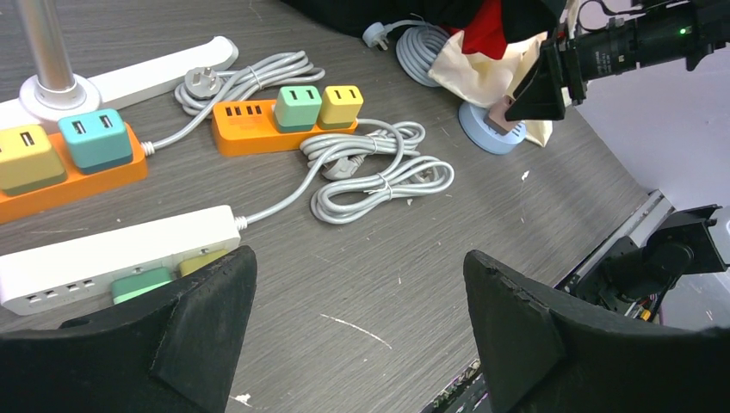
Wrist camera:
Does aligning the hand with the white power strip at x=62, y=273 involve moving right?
No

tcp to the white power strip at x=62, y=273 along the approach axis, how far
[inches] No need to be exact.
Around 2 inches

